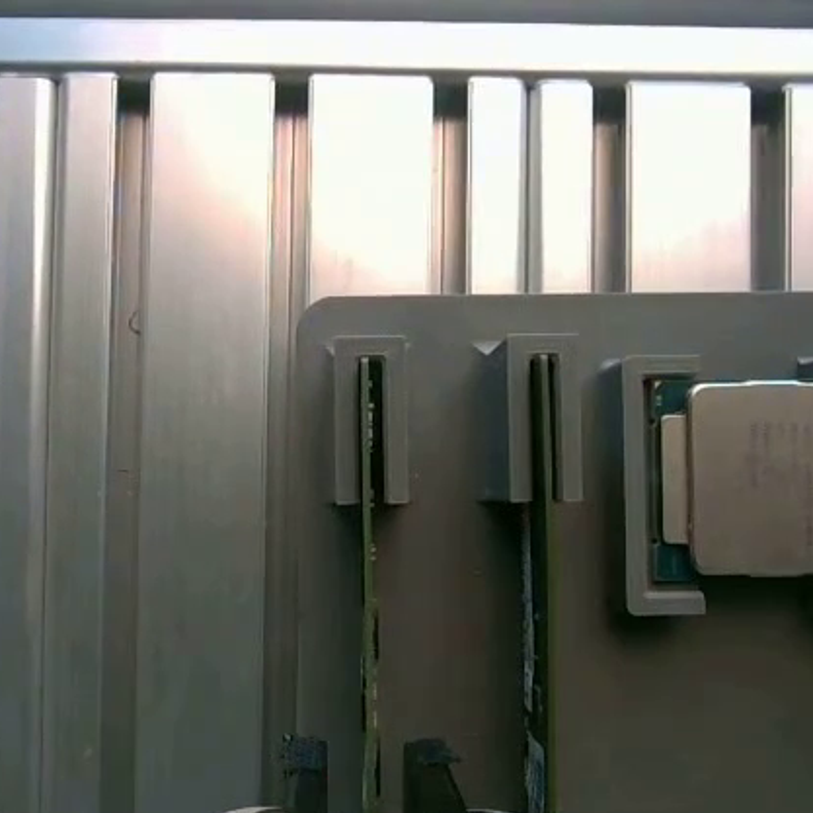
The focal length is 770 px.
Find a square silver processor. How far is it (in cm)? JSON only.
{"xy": [773, 443], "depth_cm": 16.7}
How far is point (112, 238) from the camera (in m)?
0.190
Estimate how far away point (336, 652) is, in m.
0.183
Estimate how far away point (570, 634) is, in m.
0.180
